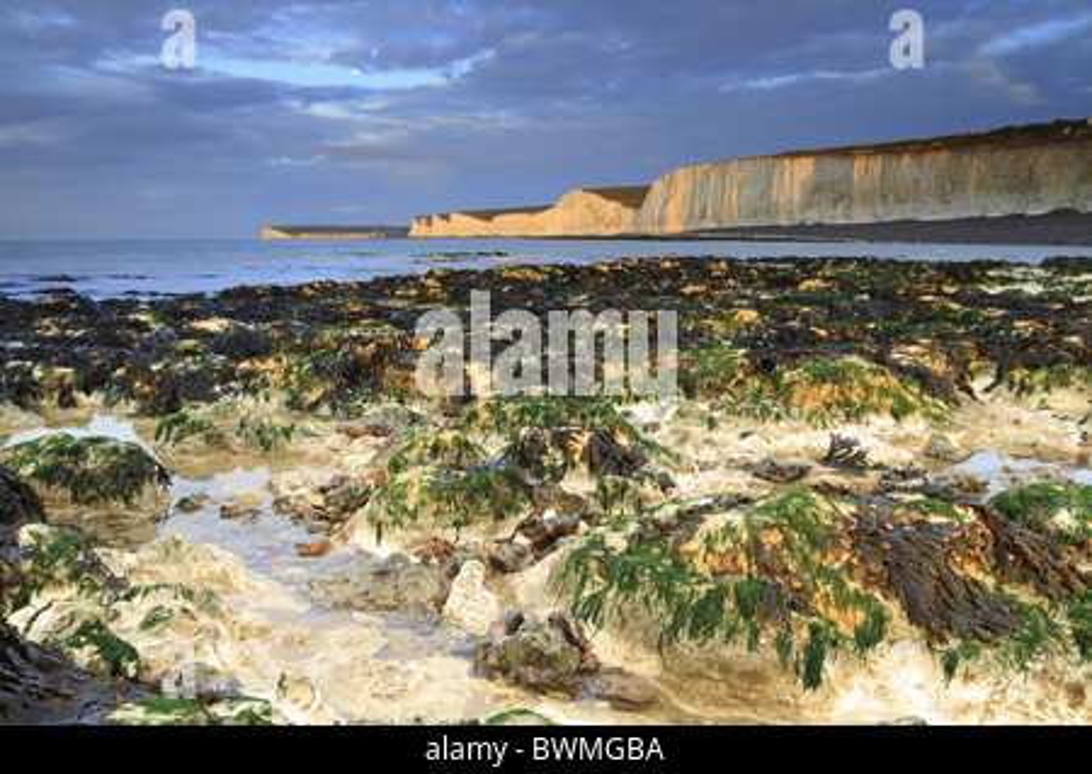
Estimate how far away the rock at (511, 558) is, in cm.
412.9
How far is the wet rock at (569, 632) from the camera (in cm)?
320.9
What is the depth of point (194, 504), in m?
5.172
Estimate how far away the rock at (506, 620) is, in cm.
325.6
